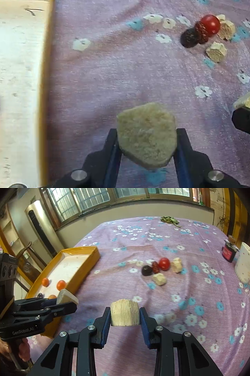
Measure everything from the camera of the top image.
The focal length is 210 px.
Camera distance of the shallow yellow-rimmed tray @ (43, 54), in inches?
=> 6.0 inches
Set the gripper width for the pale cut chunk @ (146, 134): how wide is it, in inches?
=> 1.1 inches
